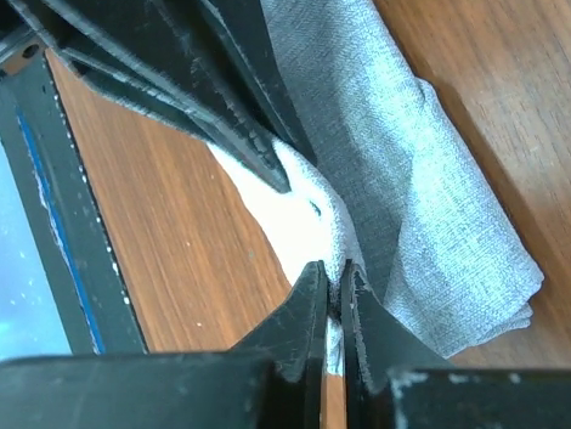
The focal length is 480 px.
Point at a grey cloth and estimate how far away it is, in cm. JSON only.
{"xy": [399, 178], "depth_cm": 16.9}
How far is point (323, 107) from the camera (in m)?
0.184
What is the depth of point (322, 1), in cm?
17.7
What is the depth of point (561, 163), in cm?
14.8
